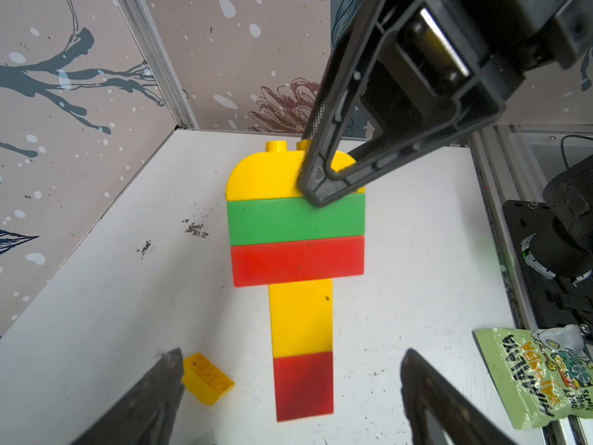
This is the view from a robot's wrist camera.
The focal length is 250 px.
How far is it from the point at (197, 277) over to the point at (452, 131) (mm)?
391 mm
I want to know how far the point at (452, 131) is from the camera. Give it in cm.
10.0 cm
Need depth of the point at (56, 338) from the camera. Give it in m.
0.363 m
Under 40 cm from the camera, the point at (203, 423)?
yes
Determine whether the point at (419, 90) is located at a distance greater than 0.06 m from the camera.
yes
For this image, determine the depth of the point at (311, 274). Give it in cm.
11.8 cm
